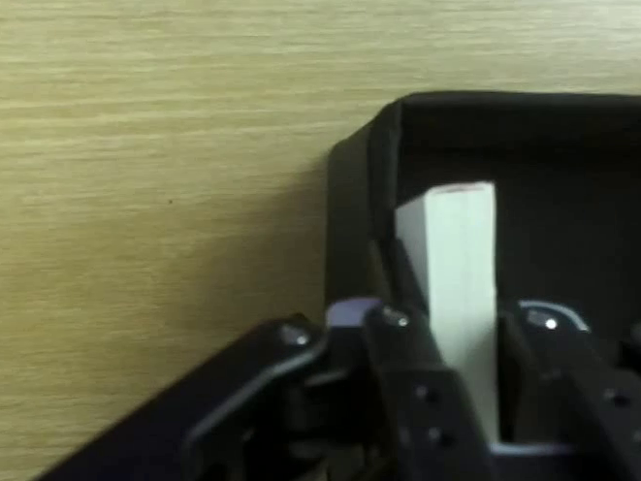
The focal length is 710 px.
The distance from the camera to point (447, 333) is 141 mm.
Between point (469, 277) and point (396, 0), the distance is 138 mm.
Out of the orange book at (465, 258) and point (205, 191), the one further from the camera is point (205, 191).
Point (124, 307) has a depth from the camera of 226 mm.
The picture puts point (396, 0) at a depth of 244 mm.
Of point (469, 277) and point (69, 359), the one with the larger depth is point (69, 359).
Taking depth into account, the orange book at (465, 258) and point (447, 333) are 15 mm apart.
